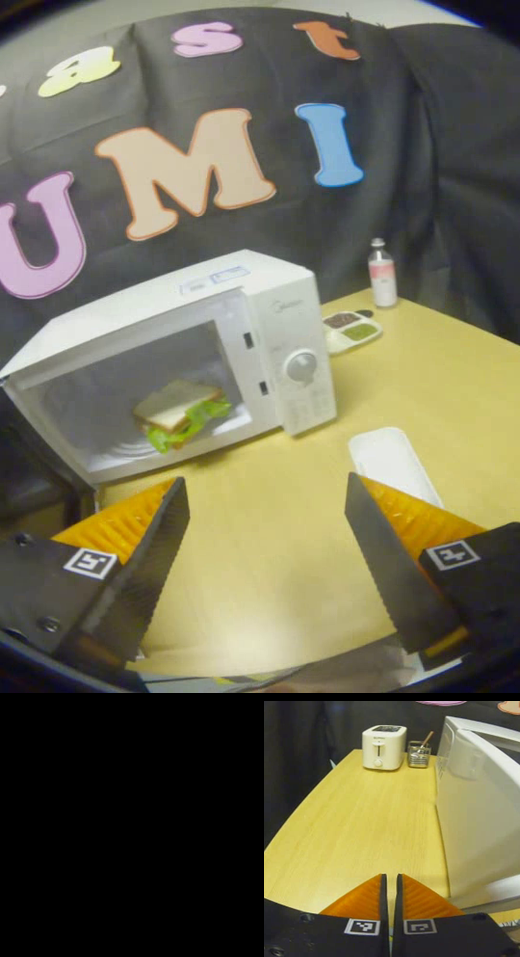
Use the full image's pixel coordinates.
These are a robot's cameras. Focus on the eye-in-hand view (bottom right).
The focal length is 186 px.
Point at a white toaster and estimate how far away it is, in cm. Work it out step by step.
Position in the image: (384, 747)
Edge pixels: (361, 747), (404, 747)
Apparent size = 404 - 361 = 43 px
Physical size ≈ 13.4 cm
Distance = focal length × physical size / apparent size = 186 × 13.4 / 43 = 58.0 cm
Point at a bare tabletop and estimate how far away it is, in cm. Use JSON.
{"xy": [352, 831], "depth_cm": 37.6}
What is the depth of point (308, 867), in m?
0.29
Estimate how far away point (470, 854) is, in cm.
21.9
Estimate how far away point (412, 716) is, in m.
0.65
